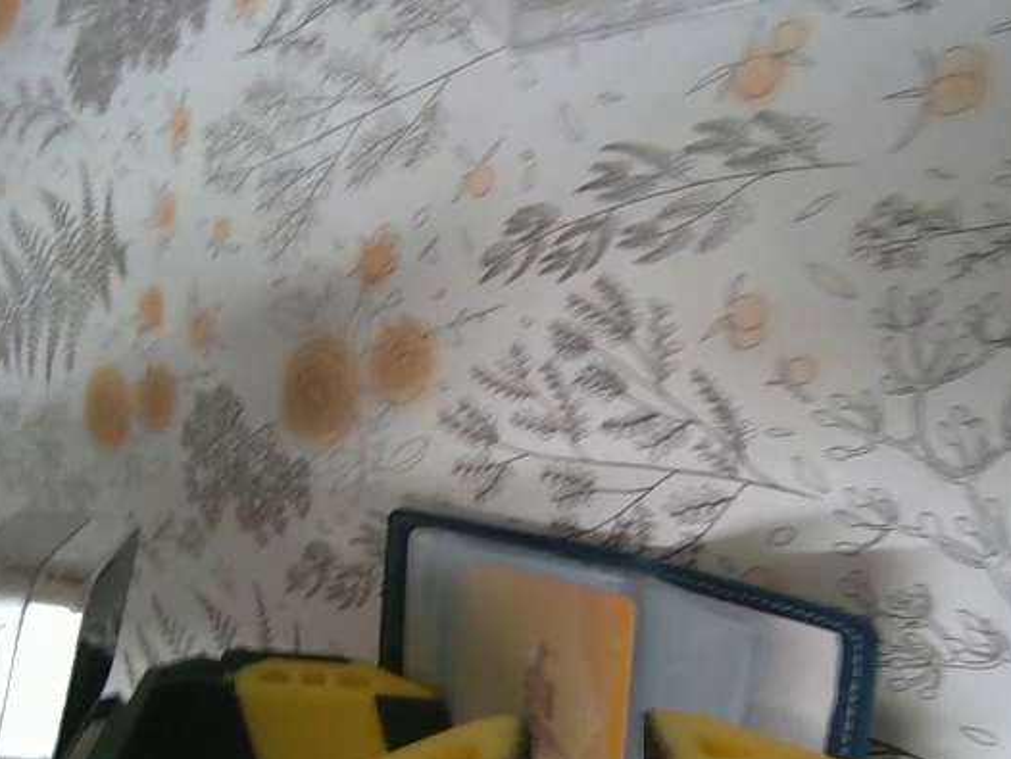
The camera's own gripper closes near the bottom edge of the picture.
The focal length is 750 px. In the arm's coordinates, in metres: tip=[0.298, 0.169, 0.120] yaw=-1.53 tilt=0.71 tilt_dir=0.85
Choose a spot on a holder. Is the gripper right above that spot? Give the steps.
Holder: pixel (842, 673)
Where the gripper would land: (797, 620)
Offset right in the image ≈ 0.010 m
Offset up in the image ≈ -0.010 m
Image right, in the arm's axes = (cos(yaw), sin(yaw)) = (cos(-1.53), sin(-1.53)) = (0.041, -0.999)
Image up, in the arm's axes = (-sin(yaw), cos(yaw)) = (0.999, 0.041)
Move = offset right × image right + offset up × image up = 0.010 × (0.041, -0.999) + (-0.010) × (0.999, 0.041) = (-0.010, -0.010) m
New position = tip + move = (0.298, 0.169) + (-0.010, -0.010) = (0.288, 0.159) m
Distance to move = √((-0.010)² + (-0.010)²) = 0.014 m
Lined up (within 0.02 m)? 0.014 < 0.02, so yes
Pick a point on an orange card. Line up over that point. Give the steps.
Orange card: pixel (575, 654)
Where the gripper would land: (797, 620)
Offset right in the image ≈ -0.061 m
Offset up in the image ≈ -0.014 m
Image right, in the arm's axes = (cos(yaw), sin(yaw)) = (cos(-1.53), sin(-1.53)) = (0.041, -0.999)
Image up, in the arm's axes = (-sin(yaw), cos(yaw)) = (0.999, 0.041)
Move = offset right × image right + offset up × image up = -0.061 × (0.041, -0.999) + (-0.014) × (0.999, 0.041) = (-0.016, 0.060) m
New position = tip + move = (0.298, 0.169) + (-0.016, 0.060) = (0.282, 0.229) m
Distance to move = √((-0.016)² + 0.060²) = 0.062 m
Lined up before the move (within 0.02 m)? 0.062 ≥ 0.02, so no
